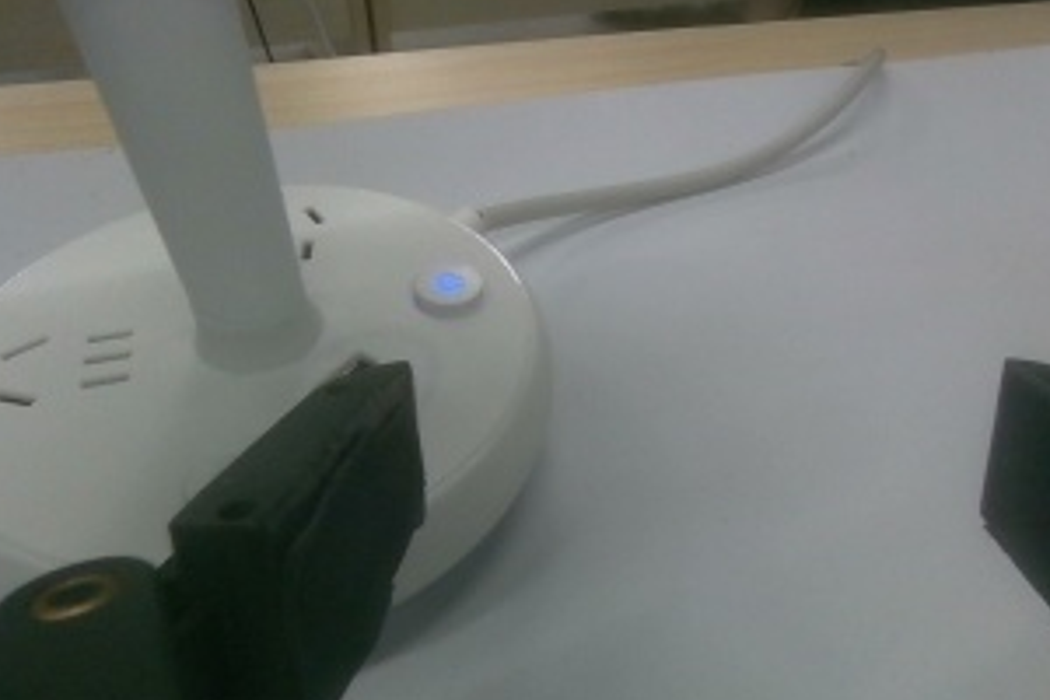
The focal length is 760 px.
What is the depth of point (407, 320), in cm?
16.2
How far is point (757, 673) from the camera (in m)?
0.145
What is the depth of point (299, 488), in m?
0.068
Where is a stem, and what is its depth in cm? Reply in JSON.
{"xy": [187, 131], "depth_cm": 11.5}
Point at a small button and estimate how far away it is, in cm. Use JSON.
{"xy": [449, 288], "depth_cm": 16.7}
